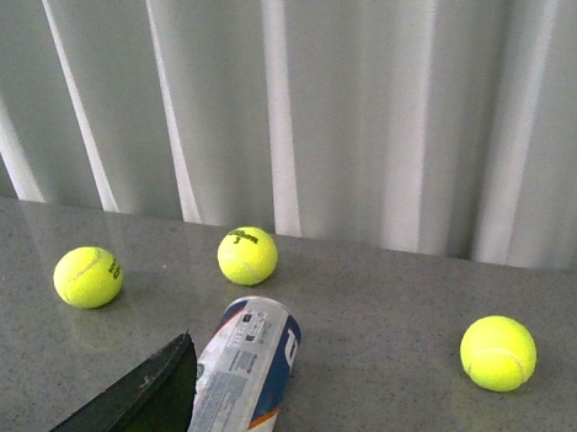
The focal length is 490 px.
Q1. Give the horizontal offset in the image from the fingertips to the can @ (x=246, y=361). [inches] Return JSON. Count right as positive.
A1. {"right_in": -3.6}

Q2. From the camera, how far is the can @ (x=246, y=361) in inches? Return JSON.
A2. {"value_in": 15.3}

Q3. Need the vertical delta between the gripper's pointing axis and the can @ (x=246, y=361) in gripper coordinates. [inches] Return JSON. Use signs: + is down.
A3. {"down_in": 8.2}

